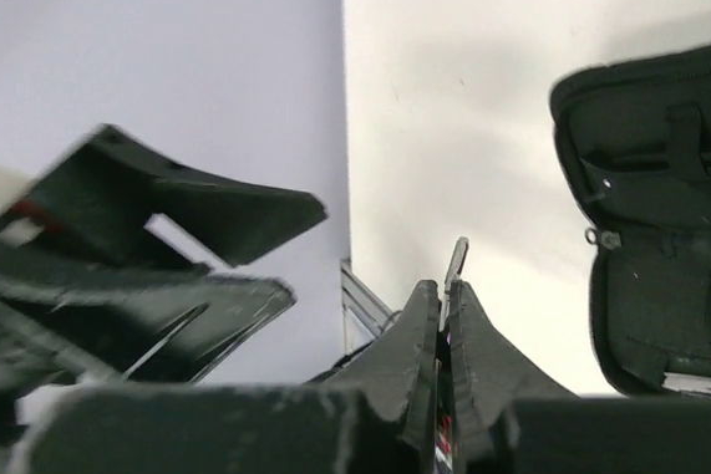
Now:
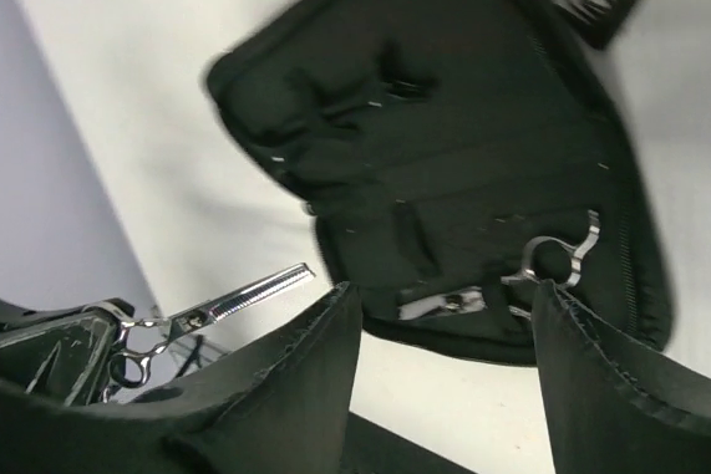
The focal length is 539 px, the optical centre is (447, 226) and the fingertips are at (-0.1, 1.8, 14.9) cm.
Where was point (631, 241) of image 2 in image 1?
out of view
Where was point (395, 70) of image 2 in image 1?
out of view
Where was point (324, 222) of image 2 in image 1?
[607, 255]
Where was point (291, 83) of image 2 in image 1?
[675, 116]
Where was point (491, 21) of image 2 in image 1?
out of view
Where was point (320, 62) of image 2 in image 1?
out of view
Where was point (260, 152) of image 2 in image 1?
[590, 171]
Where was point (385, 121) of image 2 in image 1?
out of view
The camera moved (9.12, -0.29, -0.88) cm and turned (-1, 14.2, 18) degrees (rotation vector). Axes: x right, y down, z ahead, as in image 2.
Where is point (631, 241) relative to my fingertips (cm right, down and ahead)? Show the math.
In image 1: out of view, so can't triangulate
Estimated depth ~ 20.5 cm
Right of the camera = (x - centre x) * depth / focal length = (631 - 447) * 20.5 / 539 = 7.0 cm
Down from the camera = (y - centre y) * depth / focal length = (241 - 226) * 20.5 / 539 = 0.6 cm
Offset = (right, down, depth) - fingertips = (7.0, 0.6, 20.5) - (-0.1, 1.8, 14.9) = (7.1, -1.2, 5.6) cm
If I closed now, would that point be between the fingertips? no
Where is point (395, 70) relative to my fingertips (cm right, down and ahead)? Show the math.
In image 1: out of view, so can't triangulate
Estimated depth ~ 21.7 cm
Right of the camera = (x - centre x) * depth / focal length = (395 - 447) * 21.7 / 539 = -2.1 cm
Down from the camera = (y - centre y) * depth / focal length = (70 - 226) * 21.7 / 539 = -6.3 cm
Offset = (right, down, depth) - fingertips = (-2.1, -6.3, 21.7) - (-0.1, 1.8, 14.9) = (-2.0, -8.1, 6.8) cm
If I closed now, would that point be between the fingertips? no
